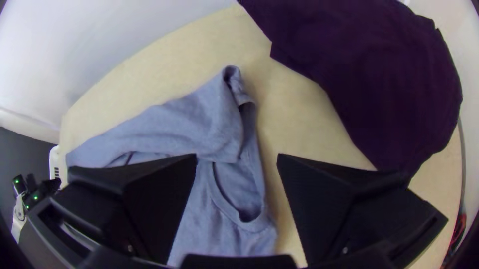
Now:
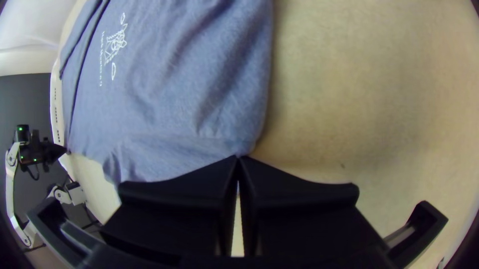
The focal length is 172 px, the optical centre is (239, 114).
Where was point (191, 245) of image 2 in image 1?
on the gripper
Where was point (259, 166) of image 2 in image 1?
on the gripper
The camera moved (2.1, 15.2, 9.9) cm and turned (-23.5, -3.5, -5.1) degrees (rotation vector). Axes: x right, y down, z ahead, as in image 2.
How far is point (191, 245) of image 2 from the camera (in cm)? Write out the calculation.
Same point in image 1: it moves with the camera, so can't triangulate
Depth ~ 2.8 cm
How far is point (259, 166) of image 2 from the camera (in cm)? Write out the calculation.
Same point in image 1: it moves with the camera, so can't triangulate
Depth ~ 7.7 cm
